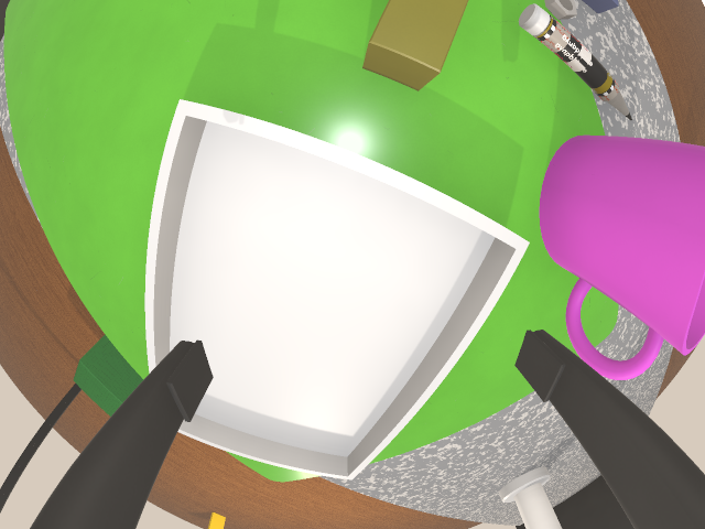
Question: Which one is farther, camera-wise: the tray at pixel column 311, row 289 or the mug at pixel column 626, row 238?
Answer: The tray

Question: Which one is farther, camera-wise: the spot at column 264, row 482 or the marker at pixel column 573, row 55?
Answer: The spot at column 264, row 482

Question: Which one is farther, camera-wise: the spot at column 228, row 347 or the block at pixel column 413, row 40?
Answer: The spot at column 228, row 347

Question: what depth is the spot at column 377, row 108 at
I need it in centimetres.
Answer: About 11.1 centimetres

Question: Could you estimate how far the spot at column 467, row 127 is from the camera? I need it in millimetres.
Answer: About 114 millimetres

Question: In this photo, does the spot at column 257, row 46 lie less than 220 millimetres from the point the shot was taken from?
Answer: Yes

